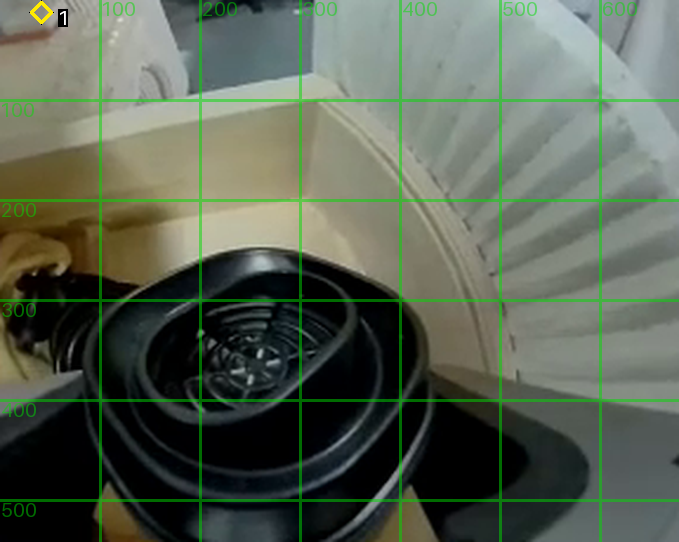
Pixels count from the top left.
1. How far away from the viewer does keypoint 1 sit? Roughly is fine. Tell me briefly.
The depth at keypoint 1 is 14in.
